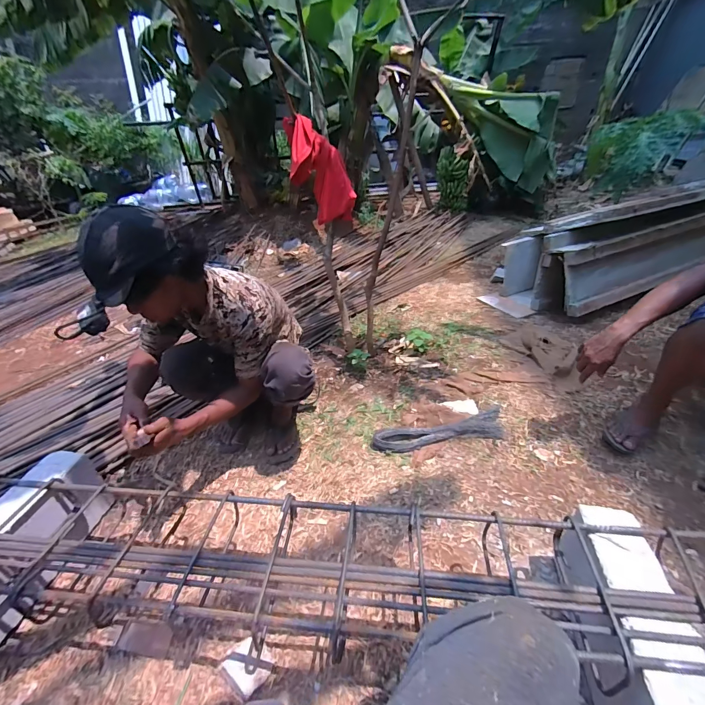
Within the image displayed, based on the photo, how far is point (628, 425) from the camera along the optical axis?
104.3 centimetres

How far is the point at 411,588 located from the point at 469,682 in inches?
8.83

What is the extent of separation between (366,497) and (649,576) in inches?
23.43

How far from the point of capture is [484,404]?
1.23 meters

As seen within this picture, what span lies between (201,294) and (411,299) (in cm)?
140.3

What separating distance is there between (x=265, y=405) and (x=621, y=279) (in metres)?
1.84

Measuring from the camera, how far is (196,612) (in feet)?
1.81

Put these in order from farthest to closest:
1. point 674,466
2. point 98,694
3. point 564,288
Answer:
point 564,288, point 674,466, point 98,694

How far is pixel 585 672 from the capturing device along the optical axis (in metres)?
0.61

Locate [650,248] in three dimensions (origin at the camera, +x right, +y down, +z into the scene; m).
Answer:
(1.571, -0.546, 1.817)

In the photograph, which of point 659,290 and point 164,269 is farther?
point 659,290

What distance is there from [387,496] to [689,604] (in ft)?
1.96

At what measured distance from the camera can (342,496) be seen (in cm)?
96.1

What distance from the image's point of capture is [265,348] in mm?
925

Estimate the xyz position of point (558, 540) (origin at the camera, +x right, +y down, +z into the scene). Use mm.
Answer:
(426, 390, 715)

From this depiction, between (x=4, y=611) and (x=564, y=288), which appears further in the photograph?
(x=564, y=288)

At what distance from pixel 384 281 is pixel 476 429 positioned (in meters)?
1.33

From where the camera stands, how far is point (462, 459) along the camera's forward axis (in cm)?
104.8

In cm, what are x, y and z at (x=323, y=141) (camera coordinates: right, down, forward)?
(-9.6, -69.9, 114.6)

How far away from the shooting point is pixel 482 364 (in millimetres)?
1410

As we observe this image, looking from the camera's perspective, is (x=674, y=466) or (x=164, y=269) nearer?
(x=164, y=269)

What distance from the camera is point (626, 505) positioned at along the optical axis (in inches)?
35.30

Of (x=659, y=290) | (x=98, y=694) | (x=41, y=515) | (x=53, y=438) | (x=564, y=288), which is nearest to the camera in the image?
(x=98, y=694)
